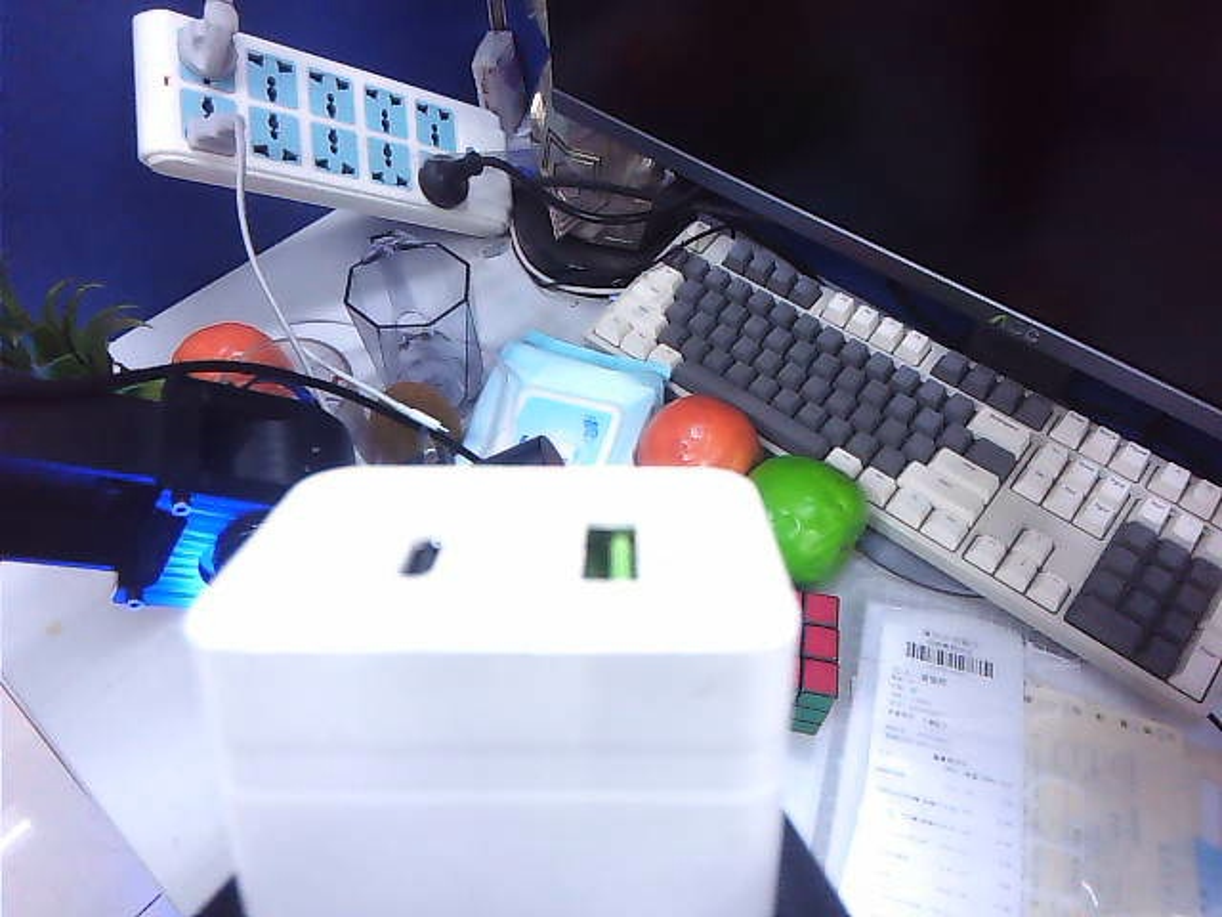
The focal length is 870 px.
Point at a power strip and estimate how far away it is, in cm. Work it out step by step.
Pixel: (340, 134)
Endpoints: (305, 202), (332, 61)
Span in the image = √((332 − 305)² + (202 − 61)²) = 144 px
Actual span ≈ 10.4 cm
Depth = focal length × actual span ÷ span in the image = 870 × 10.4 ÷ 144 = 62.8 cm
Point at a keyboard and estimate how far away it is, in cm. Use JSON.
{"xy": [1083, 533], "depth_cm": 51.8}
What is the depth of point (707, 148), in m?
0.482
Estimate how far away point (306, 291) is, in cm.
70.2
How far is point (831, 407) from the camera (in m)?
0.573
